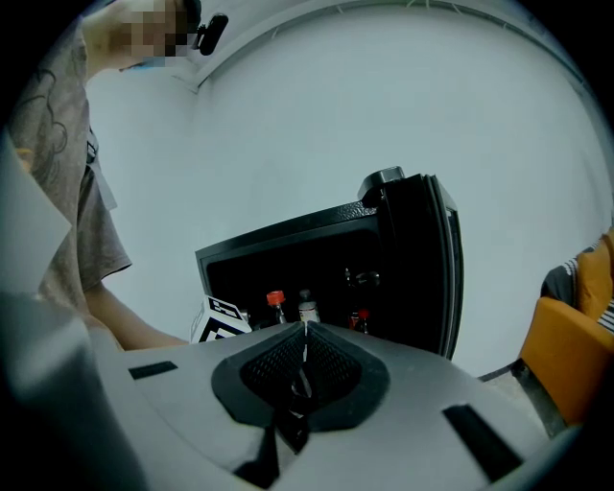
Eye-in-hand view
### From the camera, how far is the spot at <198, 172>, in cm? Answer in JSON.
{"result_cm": 78.3}

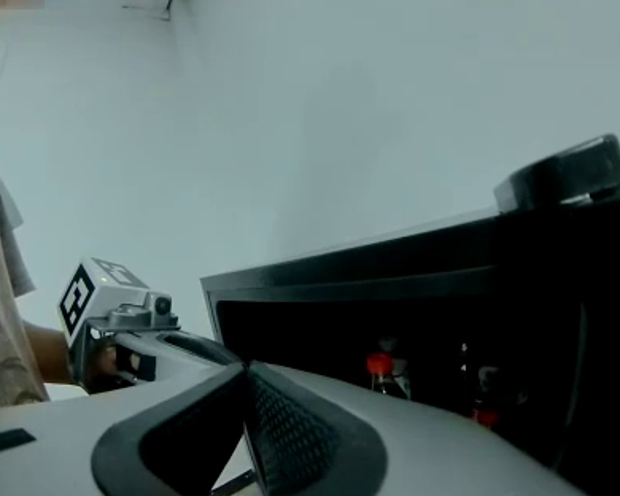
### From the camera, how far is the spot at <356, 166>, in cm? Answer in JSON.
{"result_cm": 57.4}

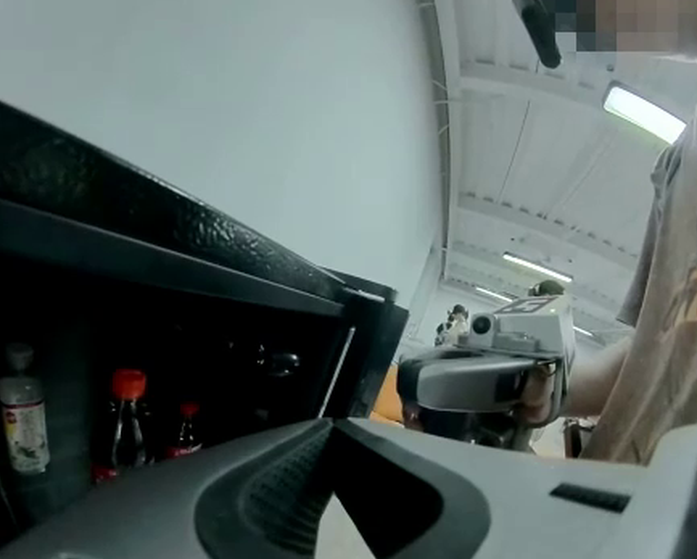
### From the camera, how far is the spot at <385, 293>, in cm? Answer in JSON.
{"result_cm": 26.3}

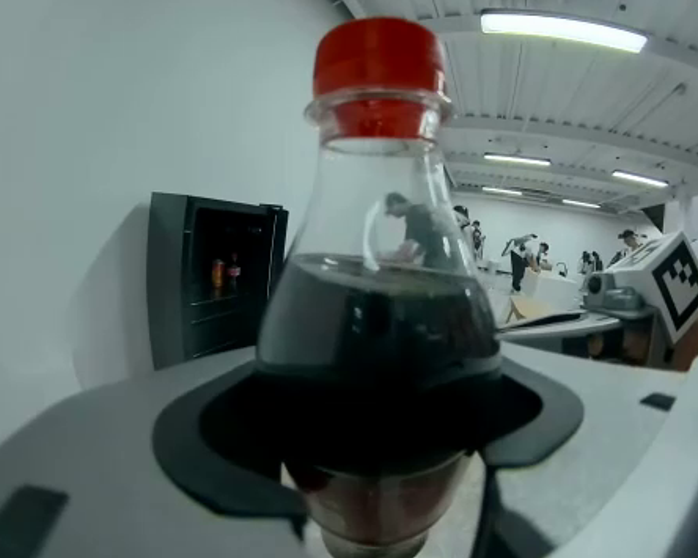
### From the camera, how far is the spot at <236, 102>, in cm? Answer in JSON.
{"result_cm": 97.9}

